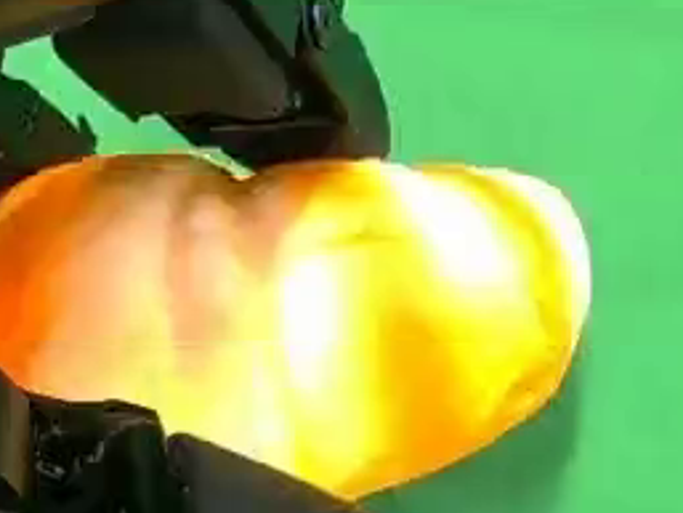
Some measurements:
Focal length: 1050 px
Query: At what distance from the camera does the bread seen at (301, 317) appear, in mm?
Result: 134 millimeters.
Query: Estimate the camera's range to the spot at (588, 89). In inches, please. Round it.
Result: 10 inches.
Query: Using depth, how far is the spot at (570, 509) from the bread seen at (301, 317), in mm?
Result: 70 millimeters.
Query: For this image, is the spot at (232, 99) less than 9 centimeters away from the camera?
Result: No.
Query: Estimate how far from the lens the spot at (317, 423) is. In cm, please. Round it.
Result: 13 centimeters.
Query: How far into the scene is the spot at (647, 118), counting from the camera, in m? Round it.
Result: 0.24 meters.
